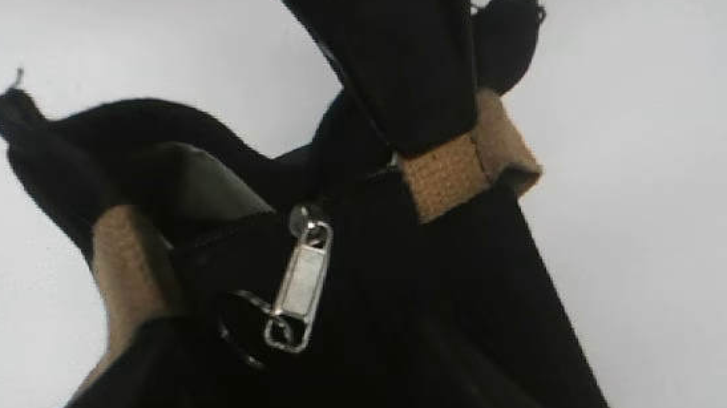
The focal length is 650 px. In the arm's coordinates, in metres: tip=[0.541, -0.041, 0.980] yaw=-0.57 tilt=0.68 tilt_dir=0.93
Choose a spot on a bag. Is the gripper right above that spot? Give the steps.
Bag: at (344, 387)
Going straight down, the gripper lands at: (298, 381)
Error right in the image ≈ 0.008 m
Error up in the image ≈ -0.001 m
Image right, in the arm's axes = (cos(yaw), sin(yaw)) = (cos(-0.57), sin(-0.57)) = (0.842, -0.540)
Image up, in the arm's axes = (-sin(yaw), cos(yaw)) = (0.540, 0.842)
Move = error right × image right + error up × image up = 0.008 × (0.842, -0.540) + (-0.001) × (0.540, 0.842) = (0.006, -0.005) m
Goal = tip + move = (0.541, -0.041) + (0.006, -0.005) = (0.547, -0.046) m
Distance to move = √(0.006² + (-0.005)²) = 0.008 m
Lined up (within 0.02 m)? 0.008 < 0.02, so yes
